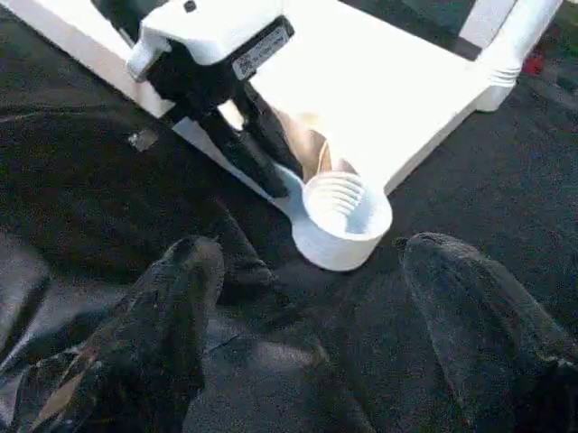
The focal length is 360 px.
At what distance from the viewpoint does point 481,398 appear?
0.226ft

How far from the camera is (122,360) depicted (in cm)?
5.2

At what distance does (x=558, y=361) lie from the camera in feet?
0.181

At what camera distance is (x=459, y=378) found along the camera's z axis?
0.249 feet

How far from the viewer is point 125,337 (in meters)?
0.056

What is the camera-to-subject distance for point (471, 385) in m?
0.072

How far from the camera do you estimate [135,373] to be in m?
0.054

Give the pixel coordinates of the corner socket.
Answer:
(340,216)
